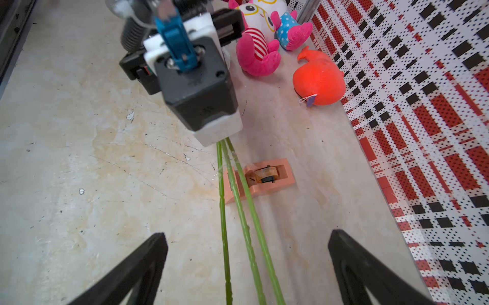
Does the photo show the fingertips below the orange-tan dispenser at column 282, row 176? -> Yes.
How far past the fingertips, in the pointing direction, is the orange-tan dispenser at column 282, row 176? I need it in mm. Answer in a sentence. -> The forward offset of the orange-tan dispenser at column 282, row 176 from the gripper's fingertips along the tool axis is 186 mm.
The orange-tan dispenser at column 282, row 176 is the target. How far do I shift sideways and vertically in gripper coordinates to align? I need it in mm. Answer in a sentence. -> To line the gripper up with the orange-tan dispenser at column 282, row 176 in its own frame, it should move 62 mm to the right and 84 mm down.
